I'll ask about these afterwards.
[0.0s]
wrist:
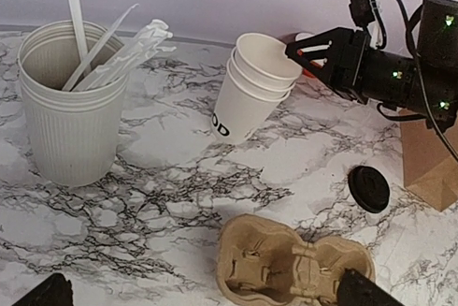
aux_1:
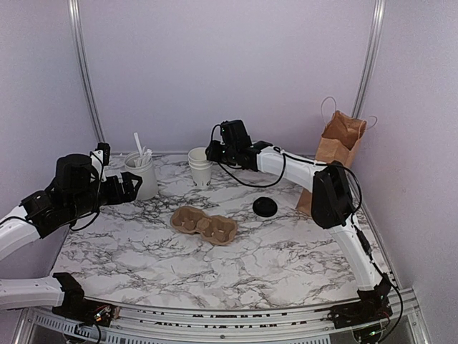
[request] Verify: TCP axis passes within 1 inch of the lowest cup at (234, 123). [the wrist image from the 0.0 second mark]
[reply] nope
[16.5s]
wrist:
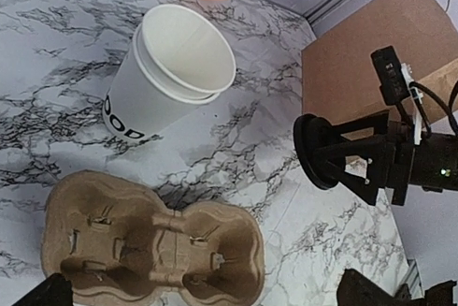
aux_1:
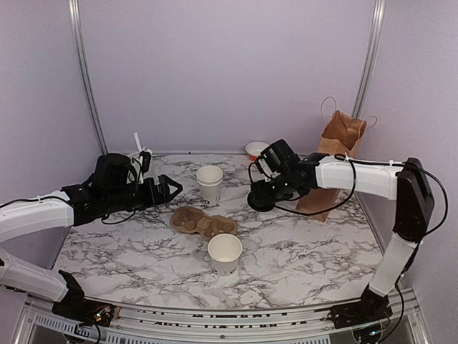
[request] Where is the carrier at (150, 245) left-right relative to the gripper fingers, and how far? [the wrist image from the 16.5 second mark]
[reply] left 1.7 inches
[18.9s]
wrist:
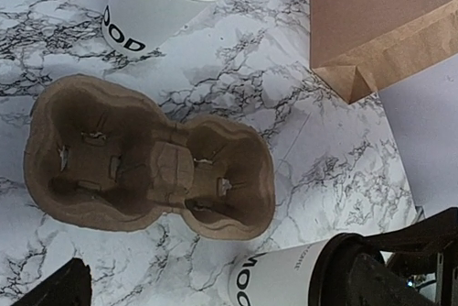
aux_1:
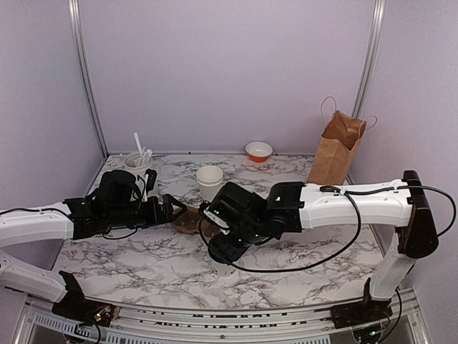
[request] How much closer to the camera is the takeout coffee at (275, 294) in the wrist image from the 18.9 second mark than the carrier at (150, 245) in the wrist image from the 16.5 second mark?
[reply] 1.5 inches
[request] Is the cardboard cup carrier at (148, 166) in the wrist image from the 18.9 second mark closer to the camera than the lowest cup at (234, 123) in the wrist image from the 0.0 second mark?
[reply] yep
